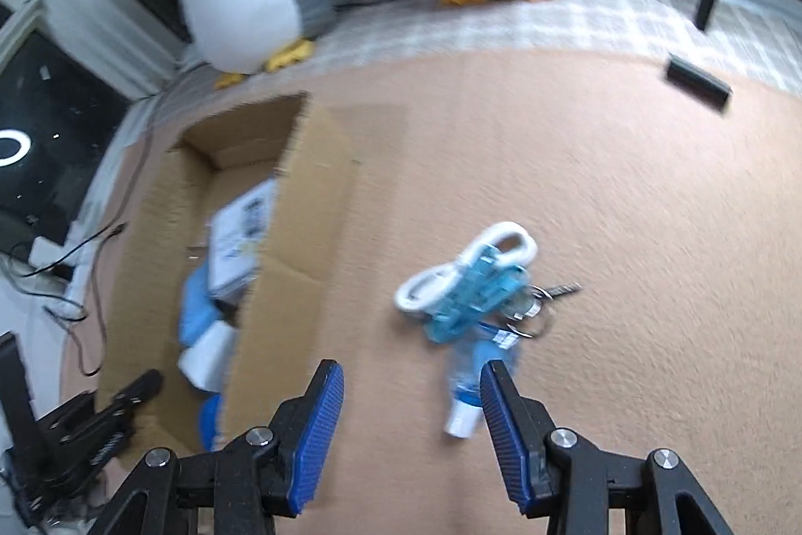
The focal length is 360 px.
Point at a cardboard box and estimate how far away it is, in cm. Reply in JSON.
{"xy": [298, 146], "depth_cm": 17.3}
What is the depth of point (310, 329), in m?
0.203
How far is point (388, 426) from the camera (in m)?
0.180
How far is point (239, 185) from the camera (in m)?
0.271
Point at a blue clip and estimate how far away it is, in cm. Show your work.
Position in the image: (487, 284)
Endpoints: (443, 342), (504, 266)
Size in pixels = sqrt((504 - 443)^2 + (342 - 266)^2) = 97 px
True size ≈ 4.8 cm
Distance = focal length * true size / size in pixels = 360 * 4.8 / 97 = 17.8 cm
